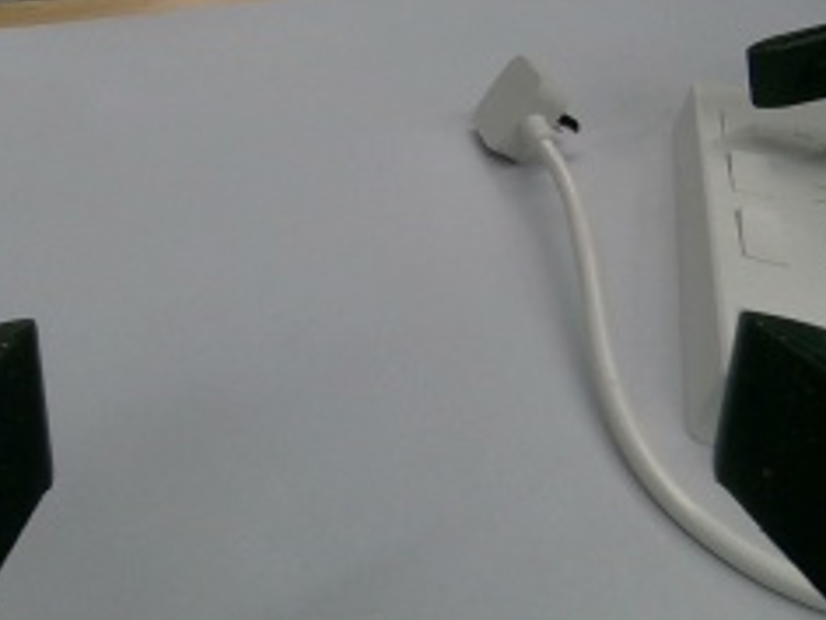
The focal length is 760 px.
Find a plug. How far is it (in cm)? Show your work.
Location: (519, 96)
Edge pixels: (491, 148), (551, 89)
Apparent size = √((551 - 491)² + (148 - 89)²) = 84 px
True size ≈ 3.3 cm
Depth = focal length × true size / apparent size = 760 × 3.3 / 84 = 29.9 cm
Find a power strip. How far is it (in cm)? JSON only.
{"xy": [817, 239], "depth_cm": 25.0}
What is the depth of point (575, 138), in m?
0.35
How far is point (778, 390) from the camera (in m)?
0.09
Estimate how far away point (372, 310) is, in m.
0.24
